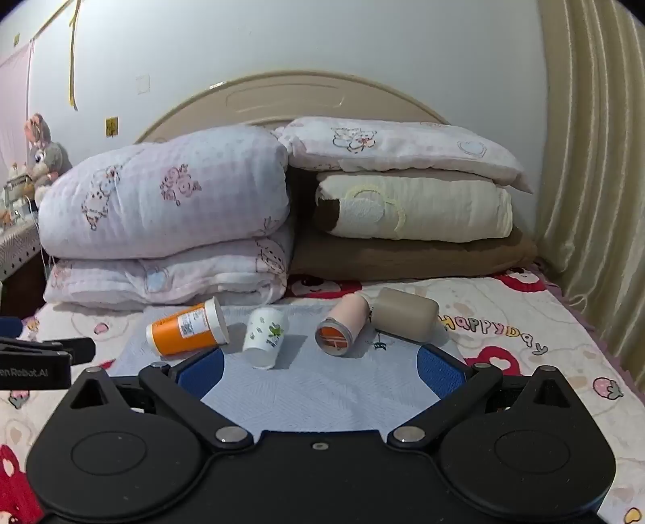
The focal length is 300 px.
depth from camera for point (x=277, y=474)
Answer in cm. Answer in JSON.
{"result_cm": 5}
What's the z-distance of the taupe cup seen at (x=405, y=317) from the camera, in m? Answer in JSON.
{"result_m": 0.47}
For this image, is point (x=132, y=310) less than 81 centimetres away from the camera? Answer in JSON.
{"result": true}
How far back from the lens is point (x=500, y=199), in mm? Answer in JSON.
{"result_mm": 613}
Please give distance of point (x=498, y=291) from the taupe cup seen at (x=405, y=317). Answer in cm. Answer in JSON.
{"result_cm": 35}
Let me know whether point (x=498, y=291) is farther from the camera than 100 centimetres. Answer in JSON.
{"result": false}
